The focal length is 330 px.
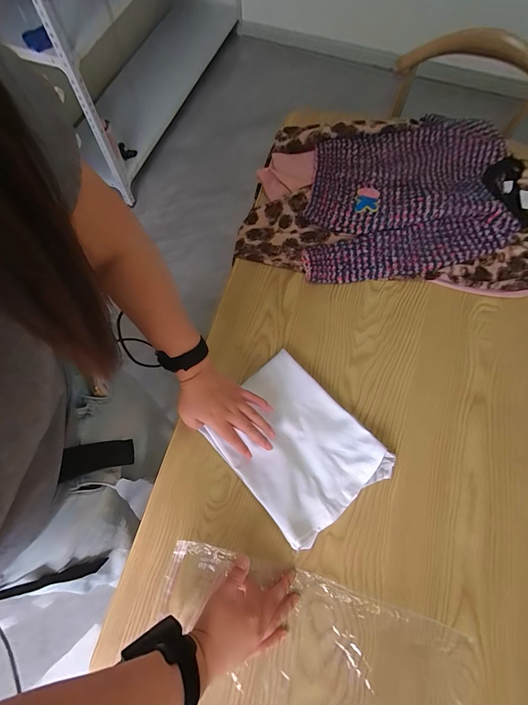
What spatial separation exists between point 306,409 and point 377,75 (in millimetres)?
2521

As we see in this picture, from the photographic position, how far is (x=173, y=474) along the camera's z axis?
20.16 inches

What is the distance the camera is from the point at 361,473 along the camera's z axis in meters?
0.498

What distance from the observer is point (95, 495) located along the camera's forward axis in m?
0.377

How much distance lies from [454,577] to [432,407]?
0.796 ft

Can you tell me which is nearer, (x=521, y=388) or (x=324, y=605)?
(x=324, y=605)

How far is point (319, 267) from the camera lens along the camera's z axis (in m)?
0.639

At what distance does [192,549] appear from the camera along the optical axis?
44.3 centimetres

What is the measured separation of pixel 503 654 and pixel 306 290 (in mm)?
614

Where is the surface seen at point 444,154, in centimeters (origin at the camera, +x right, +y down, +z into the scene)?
(37.3, -41.0, 75.1)

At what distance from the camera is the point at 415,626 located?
420 millimetres

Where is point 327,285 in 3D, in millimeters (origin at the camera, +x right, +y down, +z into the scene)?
(115, -122, 637)

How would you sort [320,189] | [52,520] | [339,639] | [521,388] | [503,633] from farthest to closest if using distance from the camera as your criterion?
[320,189] → [521,388] → [503,633] → [339,639] → [52,520]

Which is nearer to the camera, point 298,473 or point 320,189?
point 298,473

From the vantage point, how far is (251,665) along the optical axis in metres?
0.403

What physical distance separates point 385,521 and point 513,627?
8.47 inches

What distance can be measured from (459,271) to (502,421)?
0.278 metres

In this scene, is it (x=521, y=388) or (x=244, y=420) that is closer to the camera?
(x=244, y=420)

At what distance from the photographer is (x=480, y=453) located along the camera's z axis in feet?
1.748

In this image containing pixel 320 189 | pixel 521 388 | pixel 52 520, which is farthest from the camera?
pixel 320 189

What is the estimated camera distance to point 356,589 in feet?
1.449

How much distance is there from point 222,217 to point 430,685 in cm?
165.5

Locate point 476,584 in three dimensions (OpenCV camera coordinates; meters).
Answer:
(0.298, 0.327, 0.466)
